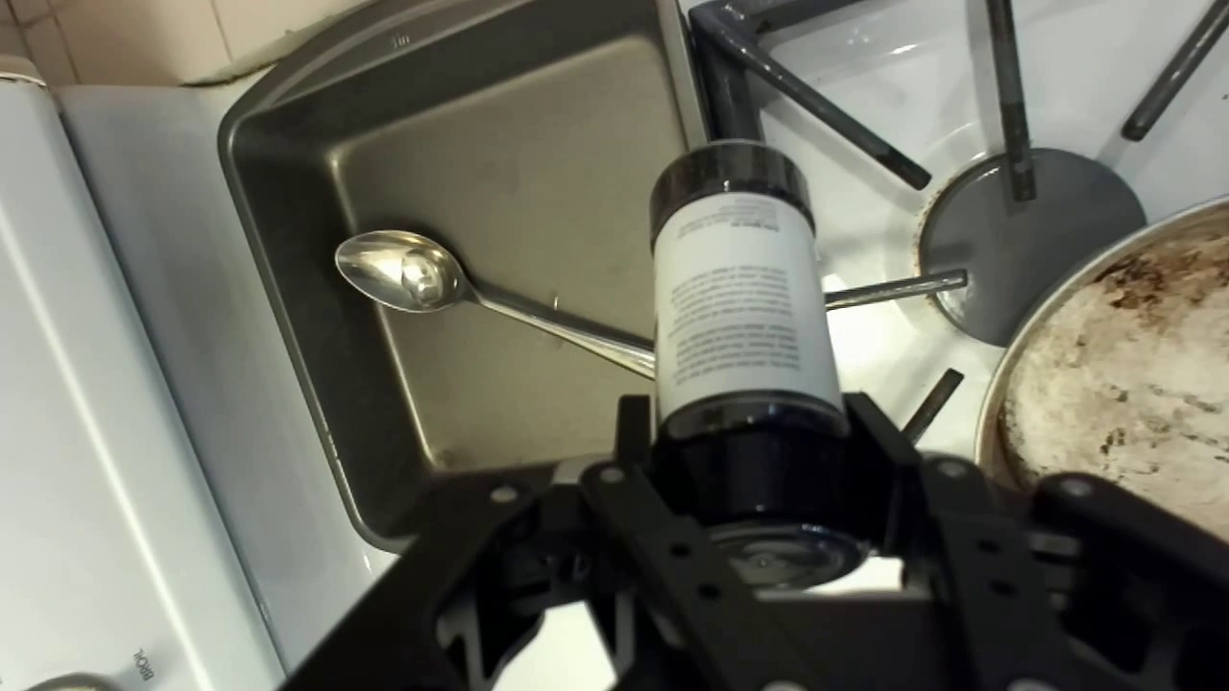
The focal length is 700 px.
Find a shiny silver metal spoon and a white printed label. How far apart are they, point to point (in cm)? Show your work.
Shiny silver metal spoon: at (395, 262), depth ≈ 33.3 cm
White printed label: at (744, 342), depth ≈ 14.4 cm
Difference across the image ≈ 13.8 cm
Depth difference = 33.3 − 14.4 = 18.9 cm
Straight-line distance = √(difference across the image² + depth difference²) = √(13.8² + 18.9²) = 23.4 cm
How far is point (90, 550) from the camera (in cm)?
29.3
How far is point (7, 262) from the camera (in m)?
0.279
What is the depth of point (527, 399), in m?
0.353
